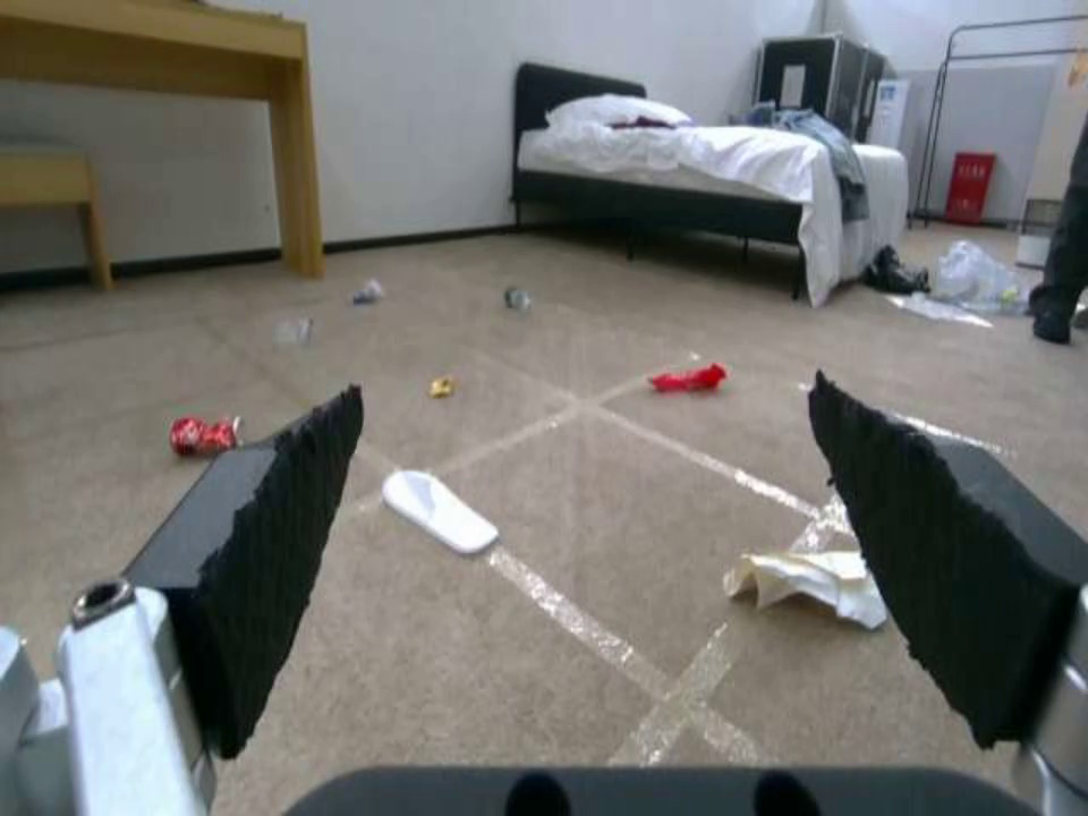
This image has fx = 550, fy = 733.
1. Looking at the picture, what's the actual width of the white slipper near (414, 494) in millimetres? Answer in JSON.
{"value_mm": 85}
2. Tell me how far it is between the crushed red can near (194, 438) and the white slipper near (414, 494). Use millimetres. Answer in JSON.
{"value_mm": 484}
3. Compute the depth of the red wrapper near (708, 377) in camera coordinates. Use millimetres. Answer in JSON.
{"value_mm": 1588}
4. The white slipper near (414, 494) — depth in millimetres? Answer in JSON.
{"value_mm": 1050}
